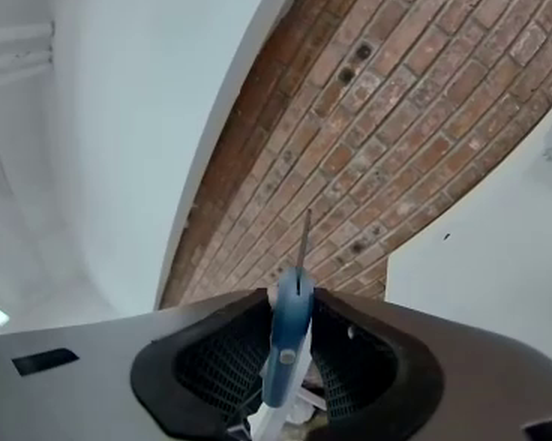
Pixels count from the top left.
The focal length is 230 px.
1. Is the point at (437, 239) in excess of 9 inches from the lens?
Yes.
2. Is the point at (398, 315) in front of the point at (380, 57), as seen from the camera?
Yes.
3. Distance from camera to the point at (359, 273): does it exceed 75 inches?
No.
